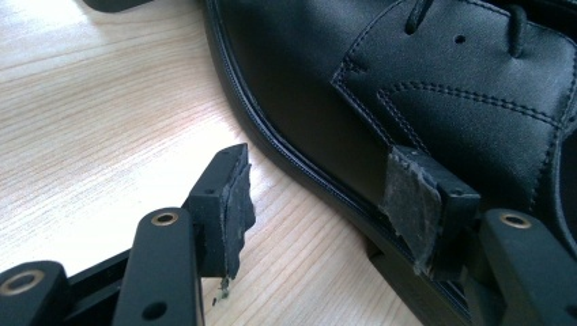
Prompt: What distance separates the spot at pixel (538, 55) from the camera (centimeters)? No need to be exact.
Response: Approximately 10 centimeters.

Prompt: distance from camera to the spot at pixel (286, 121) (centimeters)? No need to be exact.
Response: Roughly 14 centimeters from the viewpoint.

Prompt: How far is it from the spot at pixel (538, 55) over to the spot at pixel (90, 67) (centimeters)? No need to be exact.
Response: Estimated: 19 centimeters.

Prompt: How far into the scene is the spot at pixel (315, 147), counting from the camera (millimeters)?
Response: 131 millimeters, roughly.

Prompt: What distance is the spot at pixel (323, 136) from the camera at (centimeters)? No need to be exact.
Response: The spot at pixel (323, 136) sits about 12 centimeters away.

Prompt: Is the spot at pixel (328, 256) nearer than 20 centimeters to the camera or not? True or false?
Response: True

